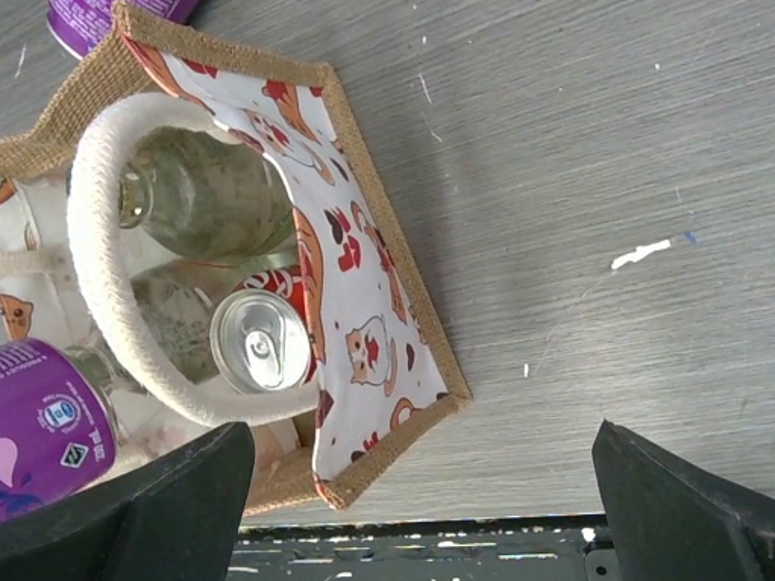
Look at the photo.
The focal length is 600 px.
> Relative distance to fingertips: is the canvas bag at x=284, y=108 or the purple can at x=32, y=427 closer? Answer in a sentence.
Considering the canvas bag and the purple can at x=32, y=427, the one nearest the gripper tips turns out to be the purple can.
